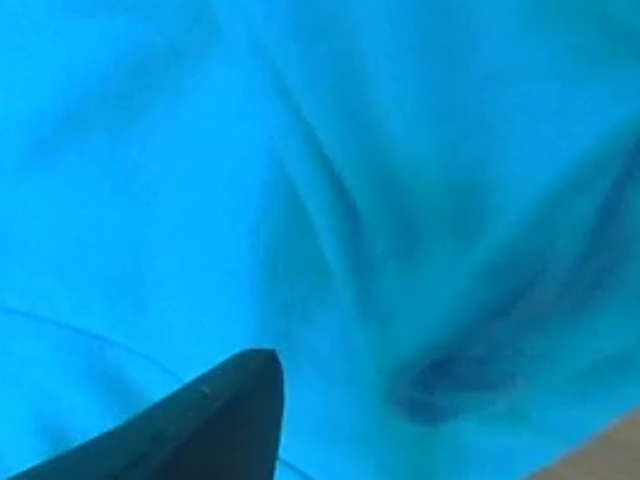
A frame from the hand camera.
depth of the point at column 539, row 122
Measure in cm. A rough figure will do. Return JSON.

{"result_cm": 17}

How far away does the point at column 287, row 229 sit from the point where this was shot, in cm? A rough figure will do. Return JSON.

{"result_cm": 19}

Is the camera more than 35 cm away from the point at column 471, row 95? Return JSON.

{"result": false}

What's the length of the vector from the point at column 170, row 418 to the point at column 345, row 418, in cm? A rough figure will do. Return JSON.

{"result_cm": 8}

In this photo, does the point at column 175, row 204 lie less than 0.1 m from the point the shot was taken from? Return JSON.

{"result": false}

